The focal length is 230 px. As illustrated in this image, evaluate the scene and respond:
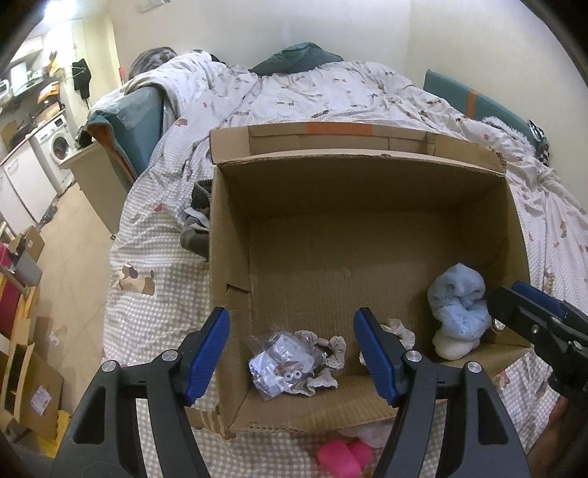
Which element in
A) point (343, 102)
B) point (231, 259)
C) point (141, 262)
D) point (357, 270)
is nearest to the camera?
point (231, 259)

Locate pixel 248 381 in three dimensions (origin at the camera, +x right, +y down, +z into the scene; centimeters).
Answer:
(-3.7, 11.3, 17.0)

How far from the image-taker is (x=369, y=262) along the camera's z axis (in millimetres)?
231

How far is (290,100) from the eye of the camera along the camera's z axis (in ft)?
2.466

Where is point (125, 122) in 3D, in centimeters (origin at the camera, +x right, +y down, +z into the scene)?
(-31.8, -24.3, 29.4)

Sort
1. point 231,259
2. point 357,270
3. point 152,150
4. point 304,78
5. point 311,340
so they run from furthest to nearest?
point 304,78
point 152,150
point 357,270
point 311,340
point 231,259

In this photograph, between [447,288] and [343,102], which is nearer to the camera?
[447,288]

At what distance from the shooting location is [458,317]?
17.1cm

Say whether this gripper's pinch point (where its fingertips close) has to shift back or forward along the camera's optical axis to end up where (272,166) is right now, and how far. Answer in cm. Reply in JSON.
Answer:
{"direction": "forward", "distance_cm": 2.2}

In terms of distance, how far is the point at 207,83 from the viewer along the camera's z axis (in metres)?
0.739

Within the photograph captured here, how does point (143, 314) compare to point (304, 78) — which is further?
point (304, 78)

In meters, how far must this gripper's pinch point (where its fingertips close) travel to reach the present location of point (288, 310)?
0.094

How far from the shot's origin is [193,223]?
0.278 meters

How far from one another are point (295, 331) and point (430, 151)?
331 mm

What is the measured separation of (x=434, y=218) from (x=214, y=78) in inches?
42.72

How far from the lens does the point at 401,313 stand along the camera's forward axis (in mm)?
216

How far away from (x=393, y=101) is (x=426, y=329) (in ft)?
3.397

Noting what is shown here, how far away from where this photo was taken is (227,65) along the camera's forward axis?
3.270ft

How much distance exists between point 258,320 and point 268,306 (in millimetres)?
18

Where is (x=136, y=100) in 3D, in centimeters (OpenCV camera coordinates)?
(-33.3, -32.0, 31.9)

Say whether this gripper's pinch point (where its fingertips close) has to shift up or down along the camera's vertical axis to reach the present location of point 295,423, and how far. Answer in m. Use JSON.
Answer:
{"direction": "down", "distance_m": 0.077}

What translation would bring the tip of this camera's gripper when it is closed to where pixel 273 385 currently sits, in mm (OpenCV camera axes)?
(-14, 78, 33)

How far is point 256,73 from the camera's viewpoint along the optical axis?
102.9 centimetres

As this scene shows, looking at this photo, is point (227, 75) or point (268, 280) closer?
point (268, 280)

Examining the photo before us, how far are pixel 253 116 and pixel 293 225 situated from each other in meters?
0.575

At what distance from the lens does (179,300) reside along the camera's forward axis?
0.812 feet

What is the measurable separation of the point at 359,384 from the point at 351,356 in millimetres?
34
